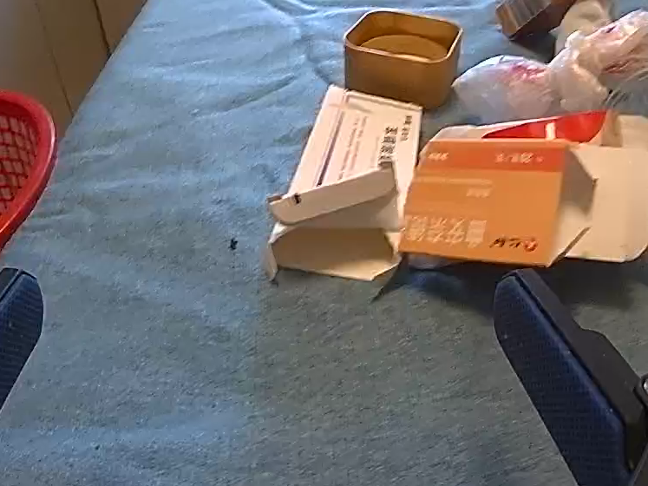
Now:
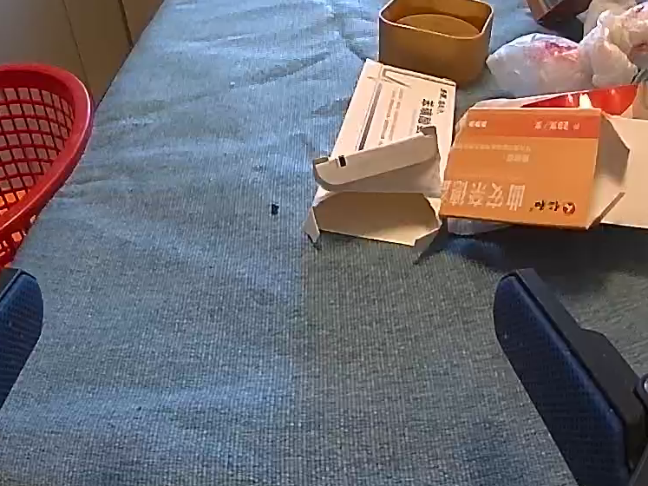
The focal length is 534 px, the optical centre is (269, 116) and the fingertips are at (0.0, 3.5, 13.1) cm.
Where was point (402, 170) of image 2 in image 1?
[360, 205]
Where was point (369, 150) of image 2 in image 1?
[326, 186]
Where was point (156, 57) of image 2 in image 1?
[121, 84]
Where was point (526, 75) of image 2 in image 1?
[493, 99]
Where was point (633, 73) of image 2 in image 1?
[603, 96]
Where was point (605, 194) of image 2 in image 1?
[570, 228]
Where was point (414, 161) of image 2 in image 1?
[372, 196]
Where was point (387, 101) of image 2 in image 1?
[349, 129]
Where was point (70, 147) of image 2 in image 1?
[35, 177]
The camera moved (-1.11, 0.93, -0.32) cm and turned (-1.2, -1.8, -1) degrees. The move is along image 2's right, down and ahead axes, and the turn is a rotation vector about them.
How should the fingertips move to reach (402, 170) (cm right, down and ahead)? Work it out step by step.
Same point in image 1: (360, 205)
Lens distortion: too large to triangulate
Depth by eye ≈ 19.7 cm
Right of the camera = (x - centre x) × depth / focal length = (402 - 269) × 19.7 / 534 = 4.9 cm
Down from the camera = (y - centre y) × depth / focal length = (170 - 116) × 19.7 / 534 = 2.0 cm
Offset = (right, down, depth) - fingertips = (4.9, 2.0, 19.7) - (0.0, 3.5, 13.1) = (4.9, -1.5, 6.6) cm
Would the fingertips close on that exact spot? no
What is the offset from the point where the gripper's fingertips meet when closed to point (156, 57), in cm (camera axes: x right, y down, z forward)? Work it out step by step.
Same point in image 1: (121, 84)
Lens distortion: too large to triangulate
Depth by eye ≈ 34.6 cm
Right of the camera ≈ -7.5 cm
Down from the camera ≈ -3.9 cm
Offset = (right, down, depth) - fingertips = (-7.5, -3.9, 34.6) - (0.0, 3.5, 13.1) = (-7.5, -7.4, 21.5) cm
Would the fingertips close on that exact spot? no
